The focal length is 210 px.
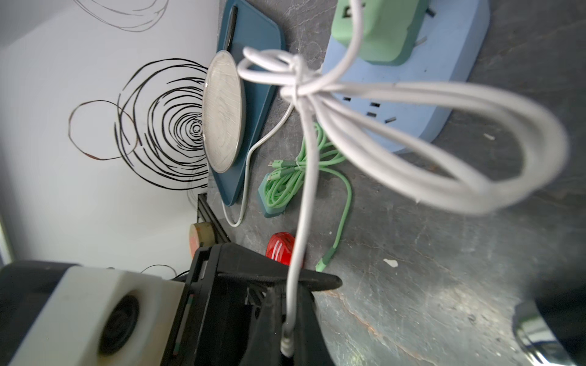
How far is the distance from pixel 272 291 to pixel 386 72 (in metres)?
0.141

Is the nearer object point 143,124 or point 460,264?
point 460,264

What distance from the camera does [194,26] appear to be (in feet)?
1.541

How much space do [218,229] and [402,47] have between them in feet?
1.602

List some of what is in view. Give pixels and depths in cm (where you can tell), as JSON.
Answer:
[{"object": "green charger", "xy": [377, 34], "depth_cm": 10.3}, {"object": "white cable", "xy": [311, 181]}]

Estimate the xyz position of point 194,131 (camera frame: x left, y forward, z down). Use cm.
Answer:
(24.7, 55.2, -12.7)

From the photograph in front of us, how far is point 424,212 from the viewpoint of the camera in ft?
0.484

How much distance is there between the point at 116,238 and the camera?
21.17 inches

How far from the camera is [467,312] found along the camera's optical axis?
131 mm

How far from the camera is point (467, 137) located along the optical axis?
127 millimetres

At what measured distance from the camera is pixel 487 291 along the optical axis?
0.124m

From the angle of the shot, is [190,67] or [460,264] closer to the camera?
[460,264]

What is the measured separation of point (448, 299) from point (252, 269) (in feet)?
0.441

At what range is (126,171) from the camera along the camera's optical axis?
0.498 m

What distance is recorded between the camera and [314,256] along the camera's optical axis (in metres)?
0.239

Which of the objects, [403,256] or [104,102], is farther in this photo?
[104,102]

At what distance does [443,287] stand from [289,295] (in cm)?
12.2

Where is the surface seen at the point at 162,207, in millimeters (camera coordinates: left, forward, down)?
(349, 578, 67)
